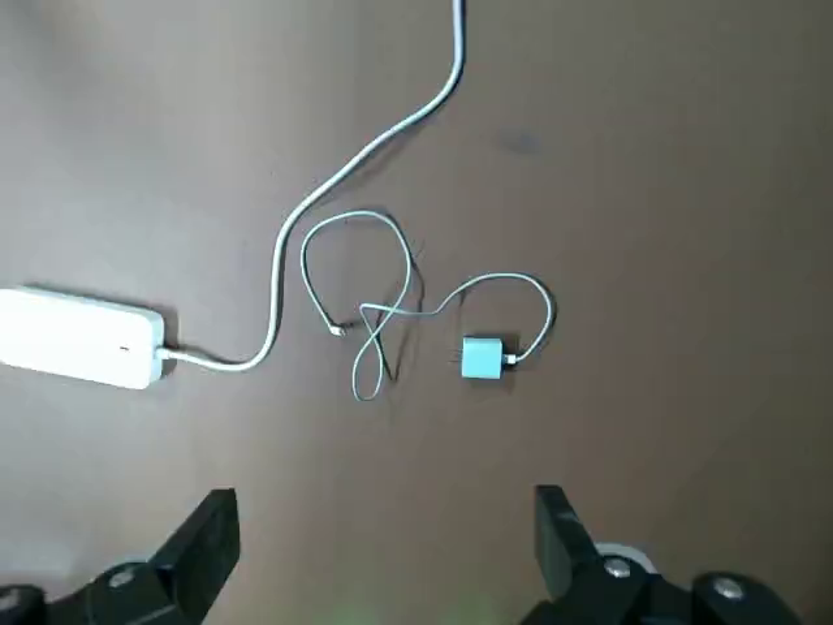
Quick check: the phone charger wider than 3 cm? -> yep
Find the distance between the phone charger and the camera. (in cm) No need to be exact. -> 55 cm
